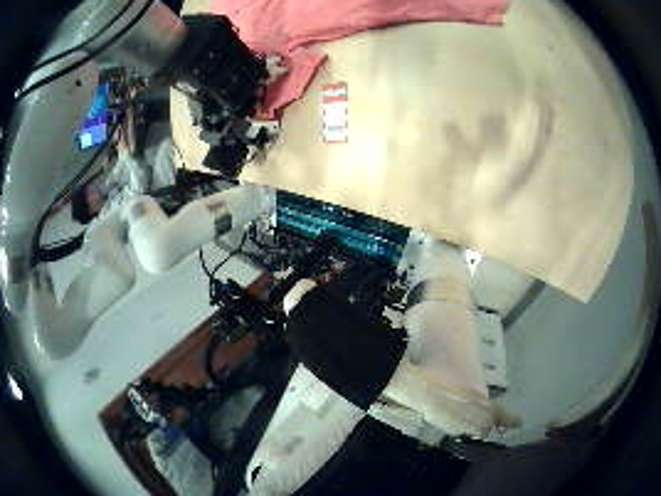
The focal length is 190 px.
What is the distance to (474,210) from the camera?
223 mm

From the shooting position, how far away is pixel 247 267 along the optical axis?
6.219 ft

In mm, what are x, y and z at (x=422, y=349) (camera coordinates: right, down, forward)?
(89, 97, 156)

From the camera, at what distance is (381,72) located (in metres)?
0.19

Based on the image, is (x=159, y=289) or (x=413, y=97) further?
(x=159, y=289)

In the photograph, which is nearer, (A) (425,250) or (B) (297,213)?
(A) (425,250)

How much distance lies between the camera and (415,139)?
21.7 centimetres

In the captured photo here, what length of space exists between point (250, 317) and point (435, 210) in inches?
11.85

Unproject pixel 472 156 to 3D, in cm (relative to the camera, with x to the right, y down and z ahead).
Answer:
(18.8, -11.7, 19.2)

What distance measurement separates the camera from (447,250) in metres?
0.26

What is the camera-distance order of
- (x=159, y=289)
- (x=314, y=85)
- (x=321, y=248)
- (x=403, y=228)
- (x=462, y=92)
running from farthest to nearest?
(x=159, y=289) → (x=321, y=248) → (x=403, y=228) → (x=314, y=85) → (x=462, y=92)

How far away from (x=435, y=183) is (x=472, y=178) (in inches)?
2.09

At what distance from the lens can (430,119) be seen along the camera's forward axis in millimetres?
194

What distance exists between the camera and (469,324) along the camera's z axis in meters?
0.15

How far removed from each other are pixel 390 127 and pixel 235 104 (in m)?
0.22

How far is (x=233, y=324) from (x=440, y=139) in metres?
0.36

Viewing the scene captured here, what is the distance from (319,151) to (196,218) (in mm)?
266

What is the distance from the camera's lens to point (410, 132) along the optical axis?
21.5 centimetres

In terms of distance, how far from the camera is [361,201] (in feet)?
0.99

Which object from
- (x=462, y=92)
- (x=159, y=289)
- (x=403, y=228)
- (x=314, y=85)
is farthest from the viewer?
(x=159, y=289)

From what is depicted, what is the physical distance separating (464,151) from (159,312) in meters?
2.06

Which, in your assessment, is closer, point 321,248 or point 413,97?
point 413,97

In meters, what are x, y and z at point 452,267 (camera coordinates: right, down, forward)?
(0.164, 0.028, 0.225)
